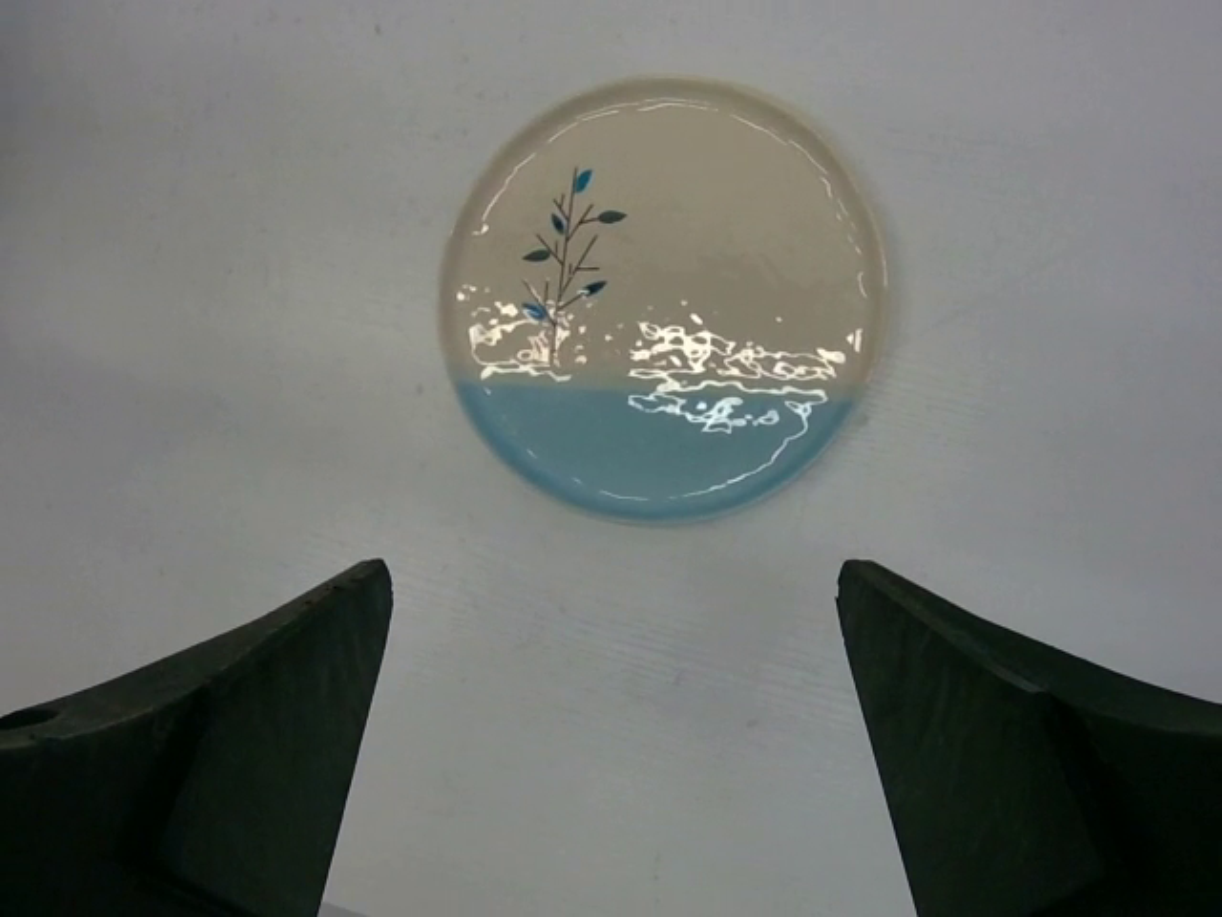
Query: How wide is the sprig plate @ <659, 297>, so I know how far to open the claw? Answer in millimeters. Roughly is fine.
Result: 209 mm
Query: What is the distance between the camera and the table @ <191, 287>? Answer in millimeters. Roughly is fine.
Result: 392 mm
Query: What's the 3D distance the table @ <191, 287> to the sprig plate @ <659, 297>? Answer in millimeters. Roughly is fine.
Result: 248 mm
